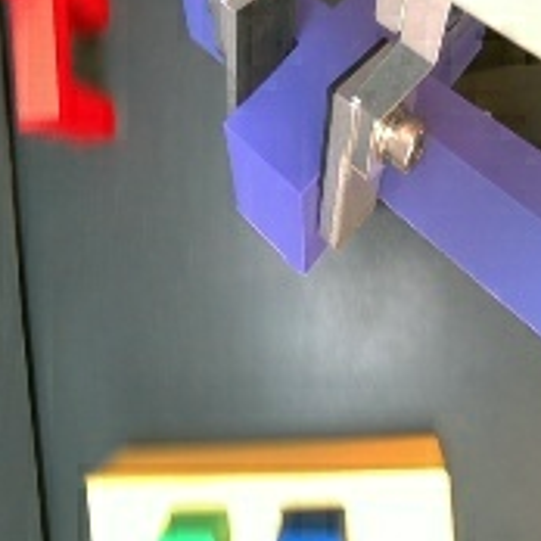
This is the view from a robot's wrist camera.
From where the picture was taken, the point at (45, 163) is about 0.378 meters away.
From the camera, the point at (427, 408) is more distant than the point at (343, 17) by 0.164 meters.
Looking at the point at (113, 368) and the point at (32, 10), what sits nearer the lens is the point at (32, 10).
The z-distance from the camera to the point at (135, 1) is 0.357 meters.
